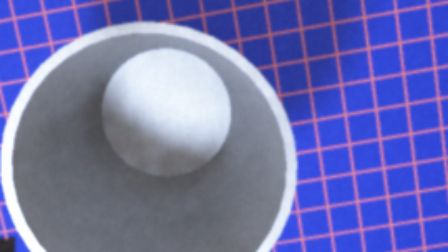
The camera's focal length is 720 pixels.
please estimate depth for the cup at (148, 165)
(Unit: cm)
Estimated at 32.5 cm.
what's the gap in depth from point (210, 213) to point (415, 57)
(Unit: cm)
That's about 4.6 cm.
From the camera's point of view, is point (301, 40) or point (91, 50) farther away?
Point (301, 40) is the farther one.
